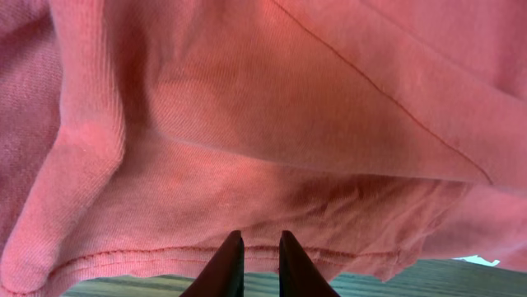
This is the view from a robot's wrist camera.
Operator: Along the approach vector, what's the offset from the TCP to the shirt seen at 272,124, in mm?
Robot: 27 mm
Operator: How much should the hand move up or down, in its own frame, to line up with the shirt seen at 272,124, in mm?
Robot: up 35 mm
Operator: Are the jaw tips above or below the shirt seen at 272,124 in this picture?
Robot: below
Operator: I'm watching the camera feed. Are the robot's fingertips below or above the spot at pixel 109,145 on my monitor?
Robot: below
